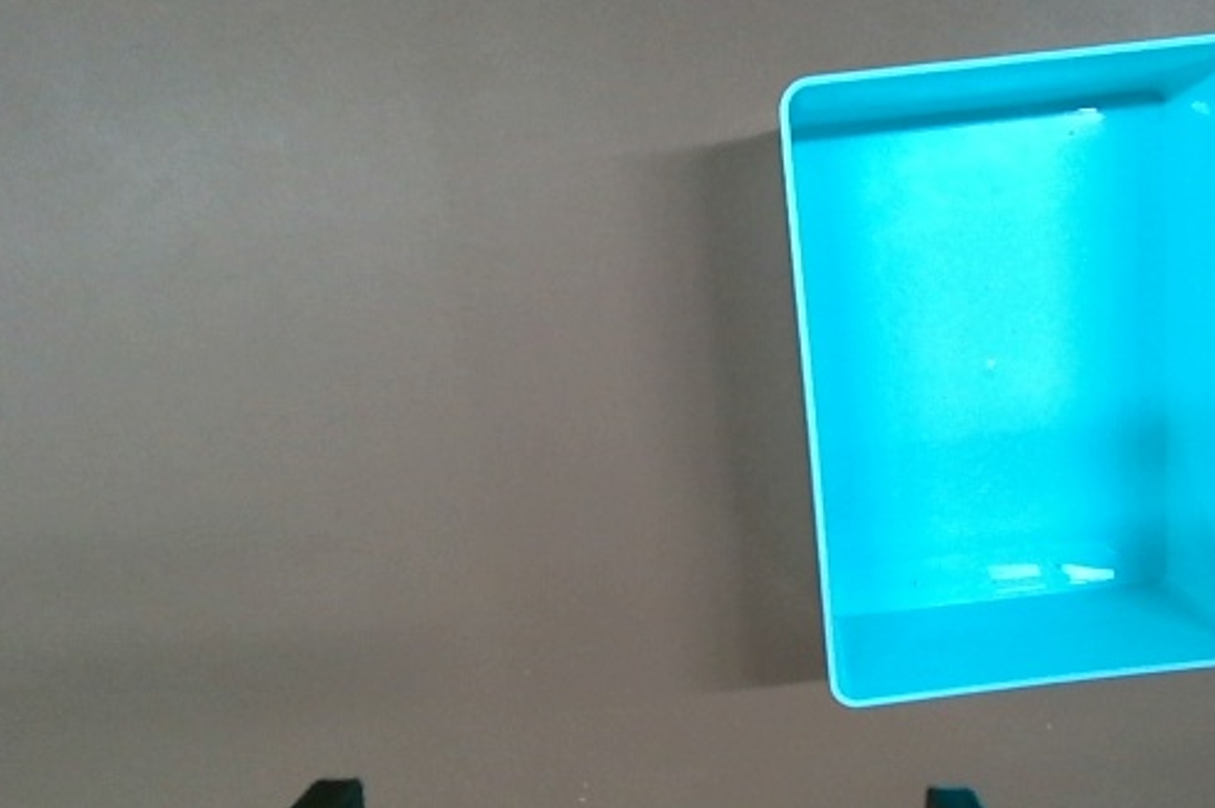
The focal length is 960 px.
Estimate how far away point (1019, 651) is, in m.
0.54
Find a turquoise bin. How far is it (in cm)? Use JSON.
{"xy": [1038, 235], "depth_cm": 56.1}
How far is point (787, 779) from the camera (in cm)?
63.2
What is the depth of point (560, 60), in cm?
53.6
